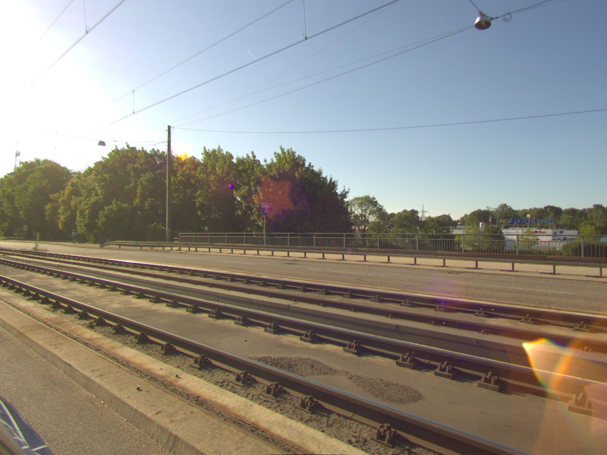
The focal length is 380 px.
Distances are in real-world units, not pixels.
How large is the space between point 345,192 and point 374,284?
45733 mm

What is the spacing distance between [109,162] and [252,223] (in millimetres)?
30217

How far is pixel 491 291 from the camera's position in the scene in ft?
30.6

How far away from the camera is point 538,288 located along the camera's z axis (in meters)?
10.3

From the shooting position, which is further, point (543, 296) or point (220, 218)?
point (220, 218)

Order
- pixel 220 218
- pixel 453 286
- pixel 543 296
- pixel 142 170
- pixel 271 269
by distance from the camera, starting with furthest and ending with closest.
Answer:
pixel 142 170
pixel 220 218
pixel 271 269
pixel 453 286
pixel 543 296

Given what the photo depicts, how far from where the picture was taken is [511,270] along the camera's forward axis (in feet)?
46.3

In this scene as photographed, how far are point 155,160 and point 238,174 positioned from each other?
16762mm

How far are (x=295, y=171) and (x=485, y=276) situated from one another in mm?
21423

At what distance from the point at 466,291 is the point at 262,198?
73.1 ft

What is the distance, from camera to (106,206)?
4960 cm

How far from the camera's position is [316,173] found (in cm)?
3777

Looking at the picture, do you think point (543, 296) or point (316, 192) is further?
point (316, 192)

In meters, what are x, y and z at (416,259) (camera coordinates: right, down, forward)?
(5.10, 1.41, 17.01)

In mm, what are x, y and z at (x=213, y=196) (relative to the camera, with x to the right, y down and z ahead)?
(-8411, -2784, 35537)

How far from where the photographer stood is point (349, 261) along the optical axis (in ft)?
64.0

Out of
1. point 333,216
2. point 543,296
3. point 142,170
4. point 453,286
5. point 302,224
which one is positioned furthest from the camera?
point 142,170

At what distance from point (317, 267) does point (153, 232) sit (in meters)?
29.4

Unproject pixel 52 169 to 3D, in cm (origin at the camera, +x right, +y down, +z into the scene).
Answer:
(-5274, -1192, 8027)

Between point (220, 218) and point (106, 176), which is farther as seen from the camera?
point (106, 176)

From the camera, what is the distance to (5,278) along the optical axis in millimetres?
12006

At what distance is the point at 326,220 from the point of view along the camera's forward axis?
3117 cm

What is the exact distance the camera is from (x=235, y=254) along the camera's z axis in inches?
1019
